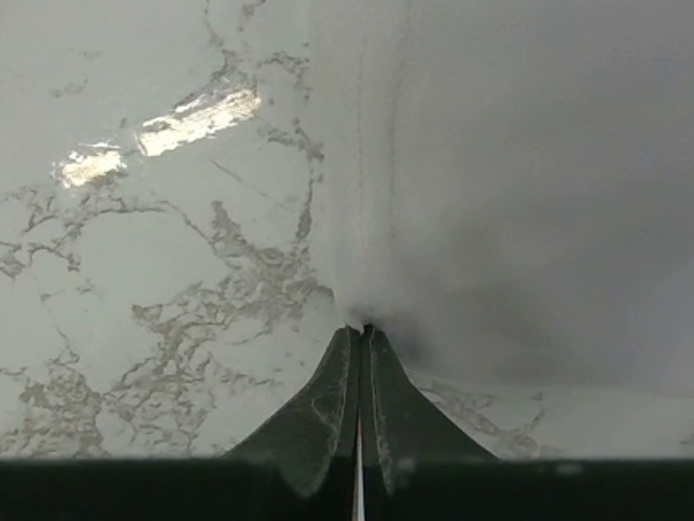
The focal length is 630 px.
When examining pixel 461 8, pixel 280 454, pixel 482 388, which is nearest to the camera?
pixel 280 454

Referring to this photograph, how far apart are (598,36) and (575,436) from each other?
0.342ft

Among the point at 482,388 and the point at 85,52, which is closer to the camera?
the point at 85,52

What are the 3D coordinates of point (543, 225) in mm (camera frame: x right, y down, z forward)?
(43, -8, 137)

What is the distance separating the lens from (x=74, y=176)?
0.14m

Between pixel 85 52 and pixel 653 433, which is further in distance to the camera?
pixel 653 433

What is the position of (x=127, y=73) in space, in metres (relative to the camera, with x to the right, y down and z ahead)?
(-0.044, -0.037, 0.126)

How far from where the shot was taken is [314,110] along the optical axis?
0.422 ft

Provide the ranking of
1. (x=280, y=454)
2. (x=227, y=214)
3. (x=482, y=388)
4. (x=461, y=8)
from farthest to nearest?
(x=482, y=388) → (x=227, y=214) → (x=461, y=8) → (x=280, y=454)

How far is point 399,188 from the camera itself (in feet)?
0.44

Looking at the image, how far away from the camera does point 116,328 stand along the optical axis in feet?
0.51

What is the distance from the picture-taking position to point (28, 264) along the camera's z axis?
14.7 centimetres

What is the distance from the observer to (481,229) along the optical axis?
0.14 meters

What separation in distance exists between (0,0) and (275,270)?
0.08 metres

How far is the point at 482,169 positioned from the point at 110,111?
7.8cm

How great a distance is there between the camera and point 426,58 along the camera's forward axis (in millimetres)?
122

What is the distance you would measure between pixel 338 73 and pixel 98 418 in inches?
4.33

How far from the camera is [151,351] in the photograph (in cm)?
15.7

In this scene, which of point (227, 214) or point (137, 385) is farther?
point (137, 385)

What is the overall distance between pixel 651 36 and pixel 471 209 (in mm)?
48

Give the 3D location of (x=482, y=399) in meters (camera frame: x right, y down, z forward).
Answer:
(0.035, 0.036, 0.162)

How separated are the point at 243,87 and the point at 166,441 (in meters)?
0.10

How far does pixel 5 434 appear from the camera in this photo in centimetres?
17.1
